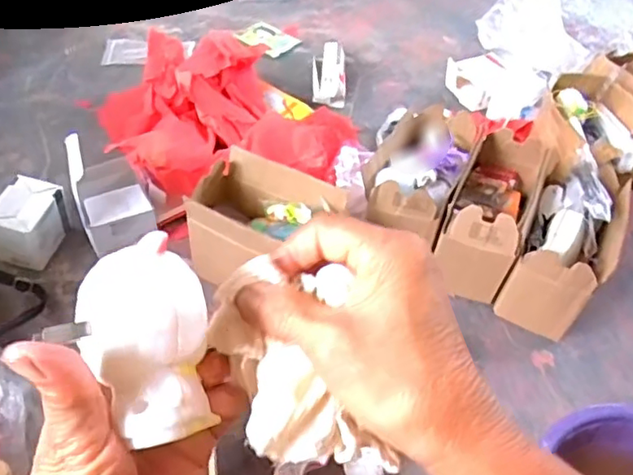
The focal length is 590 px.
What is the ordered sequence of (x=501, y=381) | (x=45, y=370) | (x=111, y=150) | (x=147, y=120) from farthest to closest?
(x=147, y=120) → (x=111, y=150) → (x=501, y=381) → (x=45, y=370)

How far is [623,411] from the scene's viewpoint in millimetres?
721

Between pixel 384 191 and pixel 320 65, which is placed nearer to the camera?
pixel 384 191

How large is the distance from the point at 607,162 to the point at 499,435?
2.526 ft

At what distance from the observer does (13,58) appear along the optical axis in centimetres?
127.3

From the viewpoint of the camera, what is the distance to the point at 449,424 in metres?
0.213

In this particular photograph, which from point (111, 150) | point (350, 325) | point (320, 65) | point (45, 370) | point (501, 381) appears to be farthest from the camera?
point (320, 65)

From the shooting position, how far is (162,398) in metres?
0.223

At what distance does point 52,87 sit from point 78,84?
0.051 m

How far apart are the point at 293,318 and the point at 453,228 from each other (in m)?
0.637

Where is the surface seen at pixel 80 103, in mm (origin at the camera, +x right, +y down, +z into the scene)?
(-481, -273, 1204)

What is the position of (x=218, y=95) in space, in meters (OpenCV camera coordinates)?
(-0.181, -0.262, 1.090)

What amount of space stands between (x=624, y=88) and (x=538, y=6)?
0.408 metres

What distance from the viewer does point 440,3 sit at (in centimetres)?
155.0

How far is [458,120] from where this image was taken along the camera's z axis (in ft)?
3.188

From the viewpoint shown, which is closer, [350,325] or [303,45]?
[350,325]

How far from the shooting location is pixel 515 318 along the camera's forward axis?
902 mm

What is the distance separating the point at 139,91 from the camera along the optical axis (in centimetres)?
121.3

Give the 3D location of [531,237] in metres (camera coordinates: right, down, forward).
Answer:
(0.295, 0.001, 0.812)

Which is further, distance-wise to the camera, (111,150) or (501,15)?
(501,15)

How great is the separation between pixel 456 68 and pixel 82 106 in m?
0.783

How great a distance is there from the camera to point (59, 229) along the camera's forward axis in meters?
0.933
